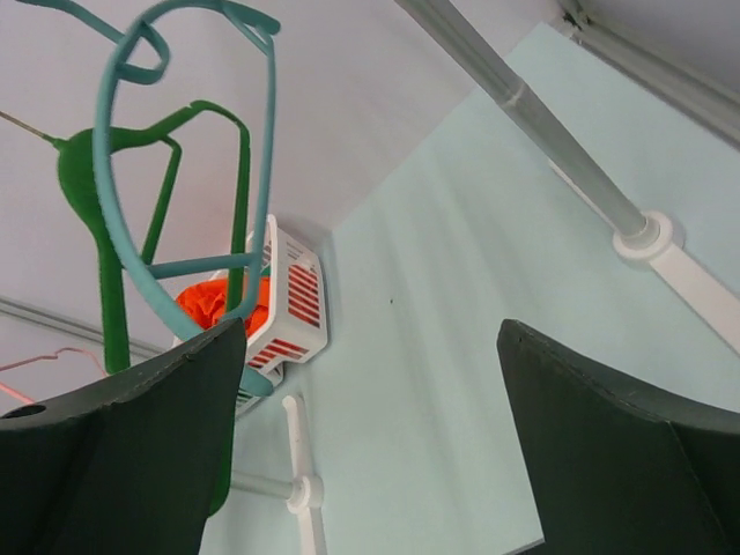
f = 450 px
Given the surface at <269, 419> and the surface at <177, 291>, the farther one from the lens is the surface at <177, 291>.
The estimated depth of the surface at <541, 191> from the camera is 60.7 cm.
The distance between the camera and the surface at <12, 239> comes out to 88.7 cm.
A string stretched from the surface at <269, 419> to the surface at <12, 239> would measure 62.4 cm.
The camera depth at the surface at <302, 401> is 81.8 cm.
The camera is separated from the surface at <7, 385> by 91.4 cm.
